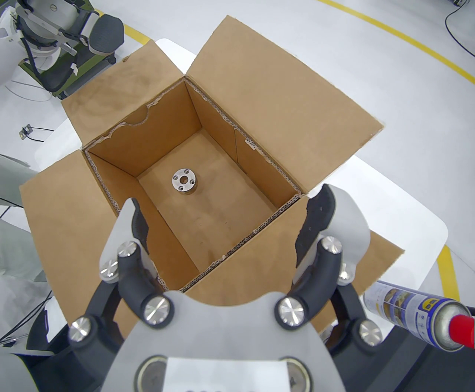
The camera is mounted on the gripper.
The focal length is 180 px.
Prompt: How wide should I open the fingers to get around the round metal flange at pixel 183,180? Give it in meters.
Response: 0.062

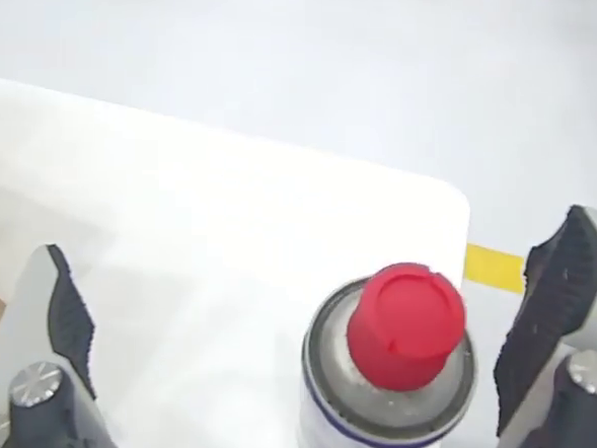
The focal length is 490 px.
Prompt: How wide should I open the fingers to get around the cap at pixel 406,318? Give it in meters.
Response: 0.030

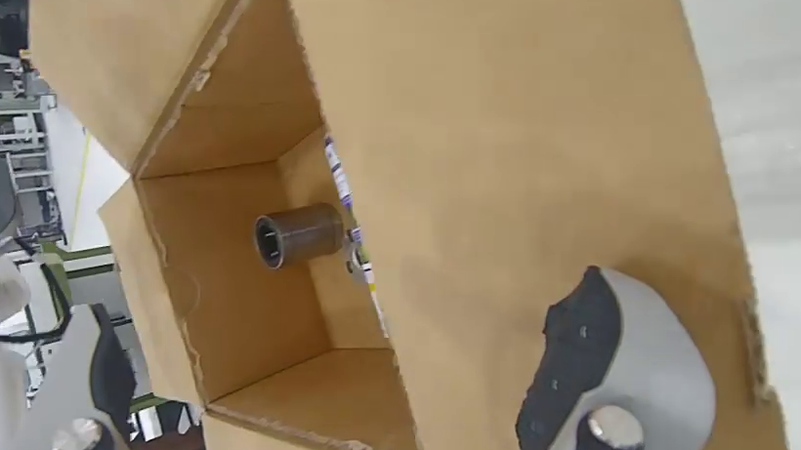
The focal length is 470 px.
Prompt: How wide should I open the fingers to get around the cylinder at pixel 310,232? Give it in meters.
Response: 0.046

